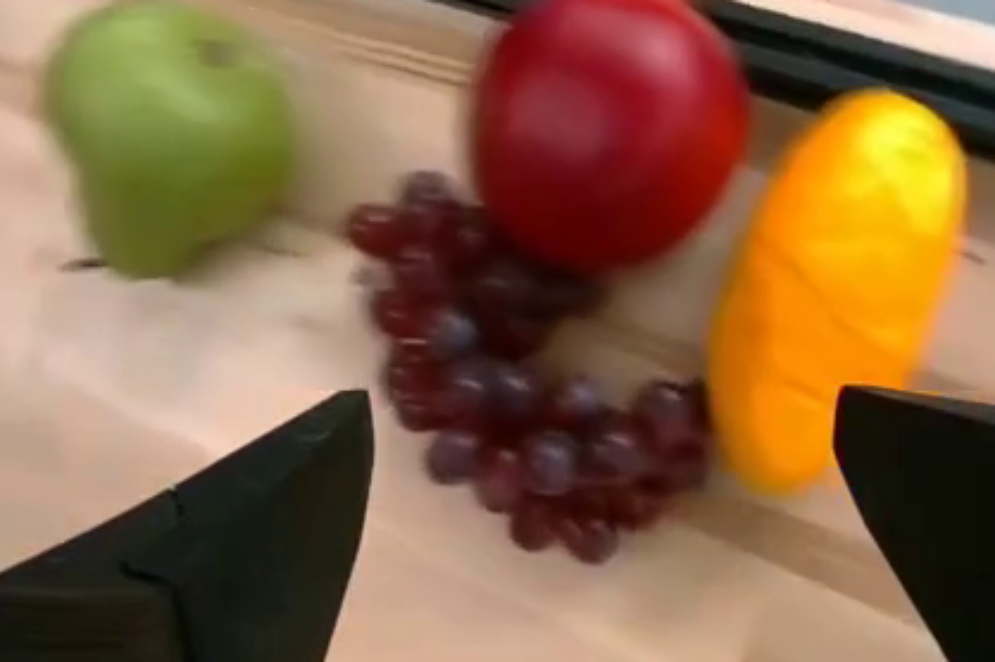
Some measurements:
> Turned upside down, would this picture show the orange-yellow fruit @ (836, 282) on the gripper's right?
no
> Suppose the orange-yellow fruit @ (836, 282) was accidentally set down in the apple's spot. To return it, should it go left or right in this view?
right
